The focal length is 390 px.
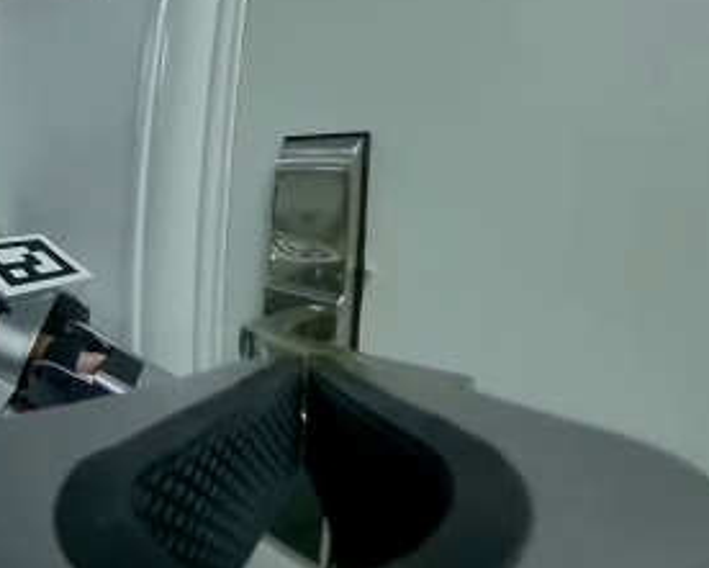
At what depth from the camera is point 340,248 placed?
0.239m

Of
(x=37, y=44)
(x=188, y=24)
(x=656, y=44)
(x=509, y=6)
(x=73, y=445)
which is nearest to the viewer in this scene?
(x=73, y=445)

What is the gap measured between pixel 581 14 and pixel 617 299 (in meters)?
0.142

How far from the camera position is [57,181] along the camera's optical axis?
514 millimetres

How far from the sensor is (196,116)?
0.968 feet

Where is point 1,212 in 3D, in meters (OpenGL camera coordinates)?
(-0.928, 0.130, -0.777)

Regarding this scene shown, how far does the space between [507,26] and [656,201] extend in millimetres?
117

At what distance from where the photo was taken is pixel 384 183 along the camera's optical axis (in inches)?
9.03

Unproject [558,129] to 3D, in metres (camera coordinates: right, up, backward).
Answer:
(0.104, 0.071, -0.175)

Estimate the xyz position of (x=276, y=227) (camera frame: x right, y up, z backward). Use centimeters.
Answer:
(-5.4, 3.8, -26.5)

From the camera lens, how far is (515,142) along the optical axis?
7.37 inches

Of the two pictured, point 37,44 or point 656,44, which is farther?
point 37,44

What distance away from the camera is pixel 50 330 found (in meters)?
0.190

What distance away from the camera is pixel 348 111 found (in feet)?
0.765

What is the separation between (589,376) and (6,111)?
4.313 feet

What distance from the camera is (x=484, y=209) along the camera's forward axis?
202mm

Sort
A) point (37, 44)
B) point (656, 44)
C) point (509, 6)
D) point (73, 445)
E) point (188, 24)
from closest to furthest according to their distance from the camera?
point (73, 445), point (656, 44), point (509, 6), point (188, 24), point (37, 44)

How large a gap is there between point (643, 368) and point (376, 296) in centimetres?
14.8

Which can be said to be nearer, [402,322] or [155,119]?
[402,322]

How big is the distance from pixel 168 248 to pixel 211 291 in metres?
0.059

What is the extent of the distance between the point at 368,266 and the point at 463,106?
0.360 ft

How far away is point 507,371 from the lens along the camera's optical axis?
0.688 ft

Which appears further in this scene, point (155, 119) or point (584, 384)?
point (155, 119)
